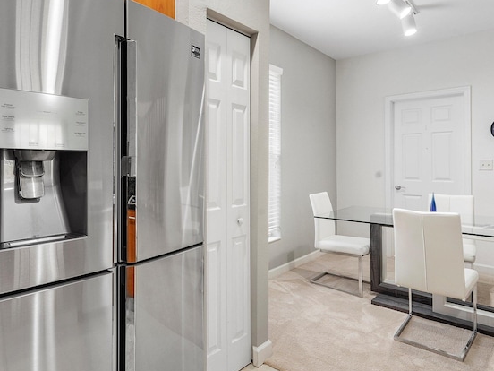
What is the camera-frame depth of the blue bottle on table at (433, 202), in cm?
297.0
